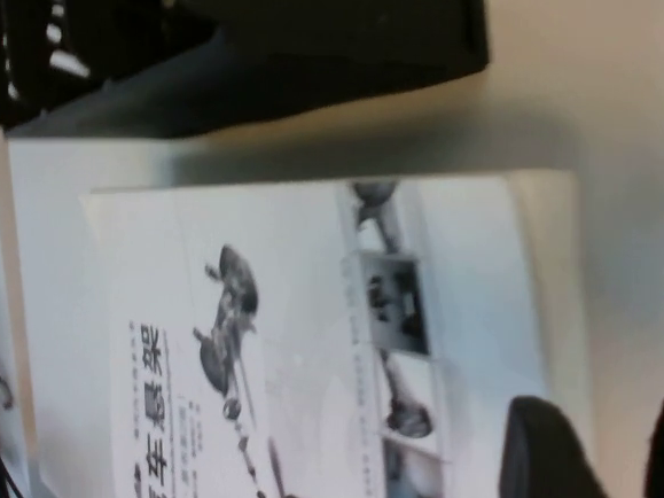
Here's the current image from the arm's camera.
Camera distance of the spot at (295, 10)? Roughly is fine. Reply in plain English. Looking through the camera, the spot at (295, 10) is about 17 centimetres away.
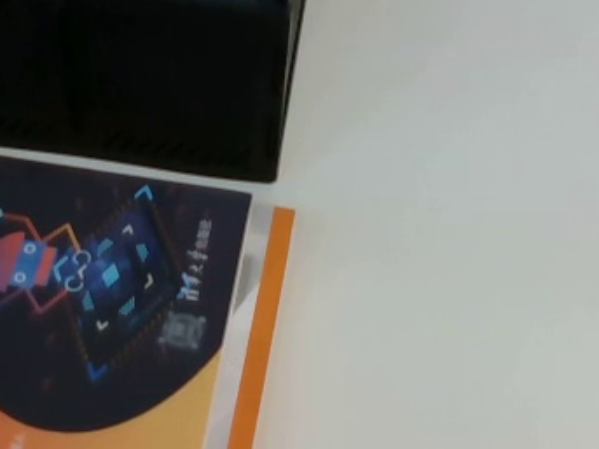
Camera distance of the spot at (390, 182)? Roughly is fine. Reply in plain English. Looking through the camera, the spot at (390, 182) is about 42 centimetres away.
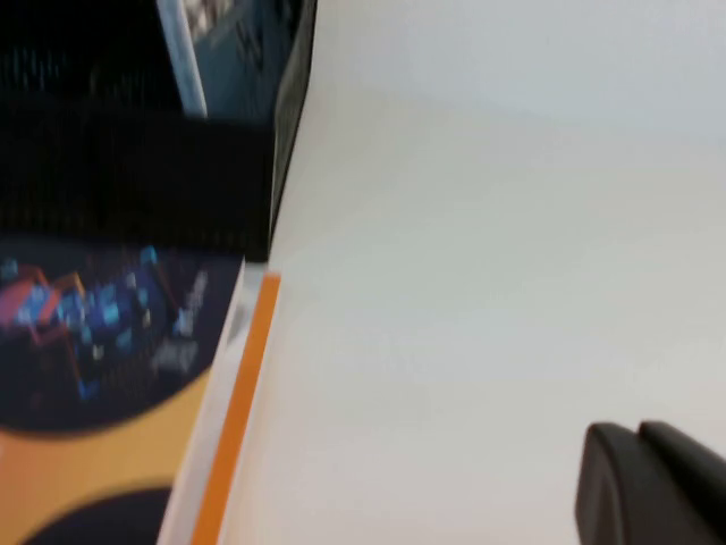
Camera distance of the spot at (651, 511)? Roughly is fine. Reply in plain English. Looking through the camera, the spot at (651, 511) is about 9 centimetres away.
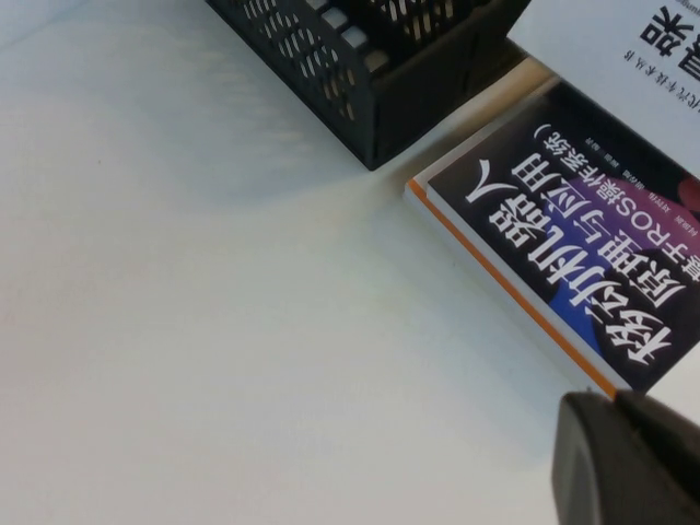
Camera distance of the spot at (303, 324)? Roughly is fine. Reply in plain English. Looking through the camera, the spot at (303, 324) is about 43 centimetres away.
